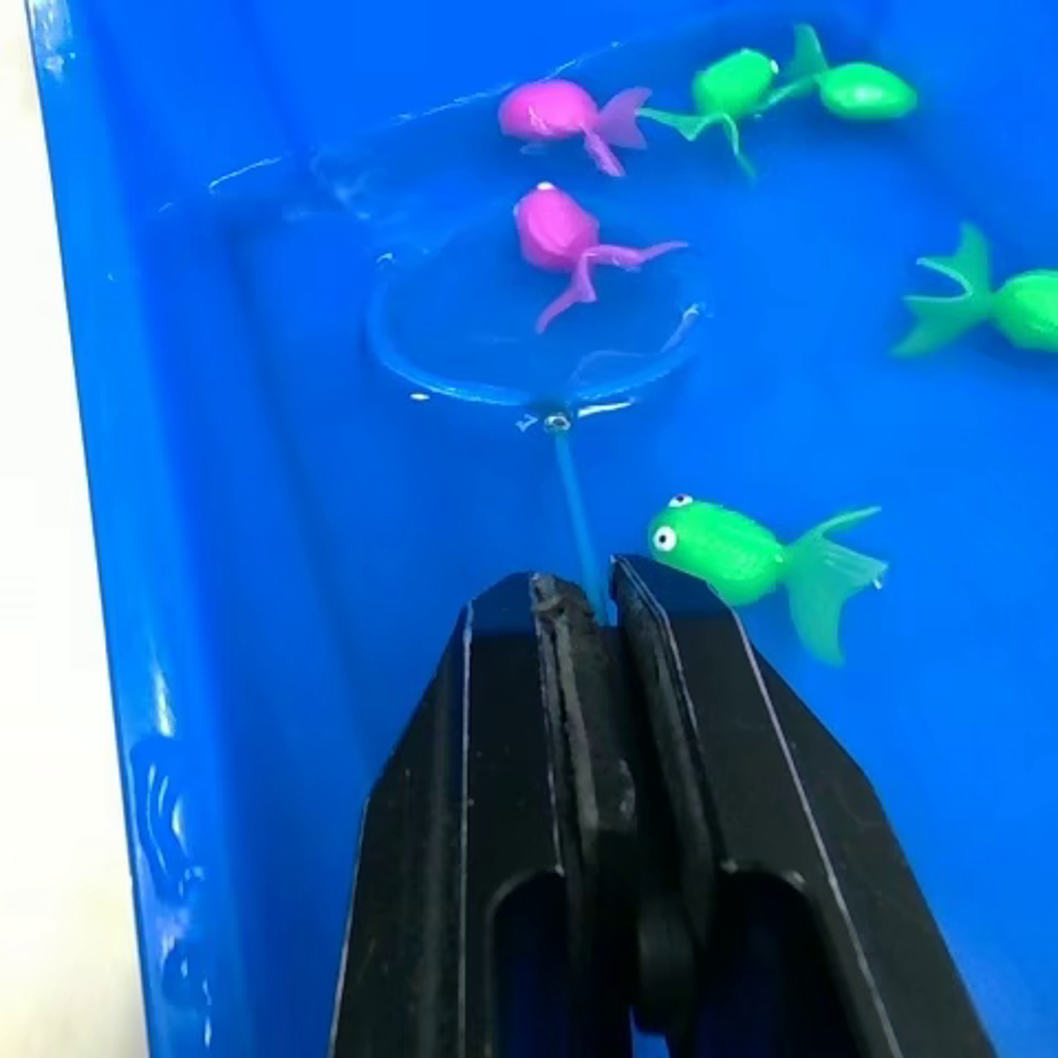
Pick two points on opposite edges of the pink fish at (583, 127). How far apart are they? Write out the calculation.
Actual span ~ 3.5 cm
Opposite edges: (498, 118), (640, 133)
Span in pixels = sqrt((640 - 498)**2 + (133 - 118)**2) = 143 px
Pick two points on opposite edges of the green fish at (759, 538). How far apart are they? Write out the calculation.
Actual span ~ 3.7 cm
Opposite edges: (675, 498), (860, 588)
Span in pixels = sqrt((860 - 675)**2 + (588 - 498)**2) = 206 px
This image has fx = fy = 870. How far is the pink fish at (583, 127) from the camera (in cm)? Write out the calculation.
Depth = focal length * actual span / span in pixels = 870 * 3.5 / 143 = 21.3 cm
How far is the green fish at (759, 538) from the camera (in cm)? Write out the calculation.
Depth = focal length * actual span / span in pixels = 870 * 3.7 / 206 = 15.6 cm
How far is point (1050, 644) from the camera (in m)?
0.148
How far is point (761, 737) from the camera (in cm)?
6.3
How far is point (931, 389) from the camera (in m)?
0.174
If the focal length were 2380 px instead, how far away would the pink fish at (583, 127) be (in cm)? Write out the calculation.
Depth = focal length * actual span / span in pixels = 2380 * 3.5 / 143 = 58.3 cm
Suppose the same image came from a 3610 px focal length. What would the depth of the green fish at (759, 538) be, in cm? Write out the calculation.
Depth = focal length * actual span / span in pixels = 3610 * 3.7 / 206 = 64.8 cm
